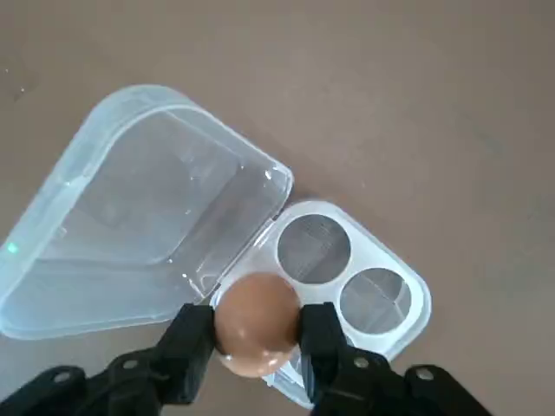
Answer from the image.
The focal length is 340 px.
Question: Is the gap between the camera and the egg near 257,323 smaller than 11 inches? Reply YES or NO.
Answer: YES

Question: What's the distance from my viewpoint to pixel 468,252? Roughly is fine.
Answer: It's 8 inches away.

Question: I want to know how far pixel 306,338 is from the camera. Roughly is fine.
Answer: The depth is 4 inches.

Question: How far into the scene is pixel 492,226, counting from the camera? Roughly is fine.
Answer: The depth is 8 inches.

